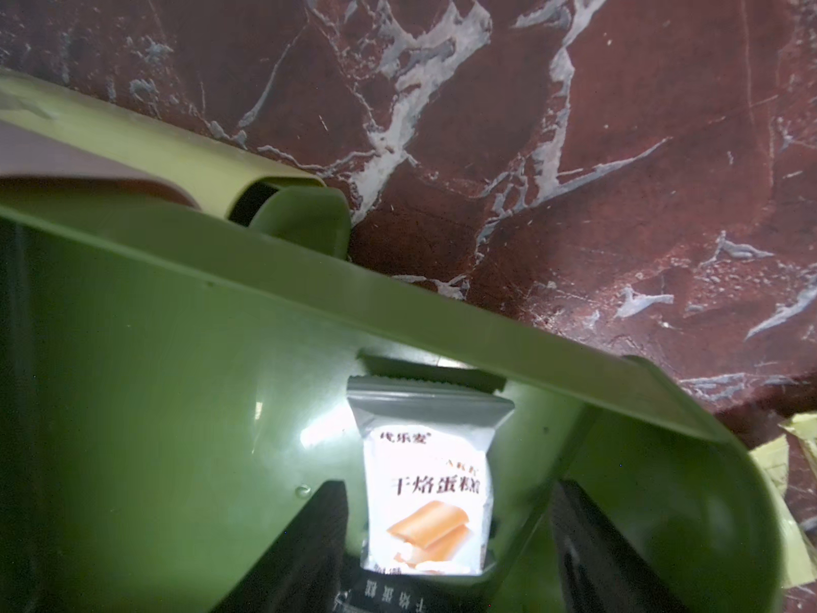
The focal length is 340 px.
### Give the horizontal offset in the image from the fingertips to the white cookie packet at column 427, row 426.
8 millimetres left

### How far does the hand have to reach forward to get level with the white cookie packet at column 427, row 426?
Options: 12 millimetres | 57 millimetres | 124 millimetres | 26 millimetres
26 millimetres

